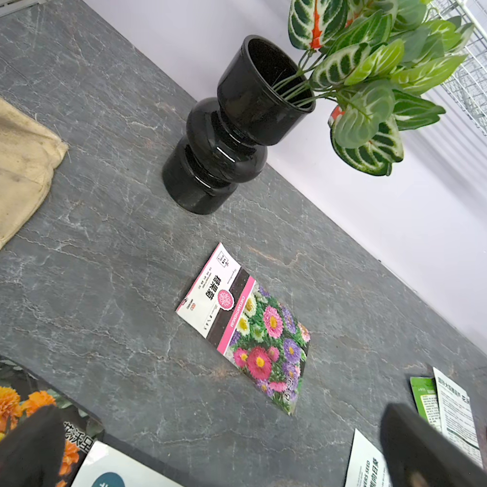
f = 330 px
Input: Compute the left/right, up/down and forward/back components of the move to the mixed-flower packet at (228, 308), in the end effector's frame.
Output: 1.6 cm right; 15.5 cm down; 24.7 cm forward
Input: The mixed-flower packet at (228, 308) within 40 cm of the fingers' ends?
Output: yes
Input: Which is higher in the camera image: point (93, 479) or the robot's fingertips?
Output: the robot's fingertips
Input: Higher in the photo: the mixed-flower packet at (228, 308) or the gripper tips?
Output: the mixed-flower packet at (228, 308)
